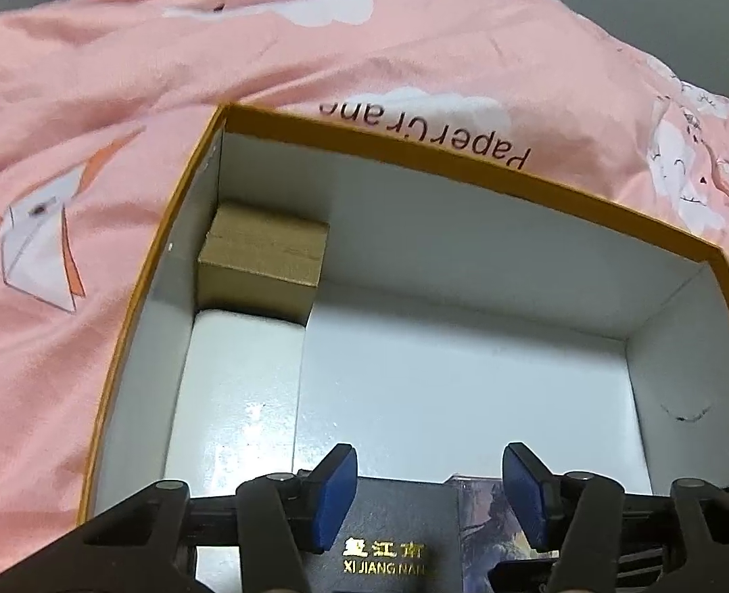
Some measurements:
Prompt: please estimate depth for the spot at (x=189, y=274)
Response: 21.8cm

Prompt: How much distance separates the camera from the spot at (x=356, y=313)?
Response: 30.2cm

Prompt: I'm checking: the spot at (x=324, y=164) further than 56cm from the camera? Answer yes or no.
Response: no

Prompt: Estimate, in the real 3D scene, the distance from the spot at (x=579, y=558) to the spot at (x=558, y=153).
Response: 38.7cm

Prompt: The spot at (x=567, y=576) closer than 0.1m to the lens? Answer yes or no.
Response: yes

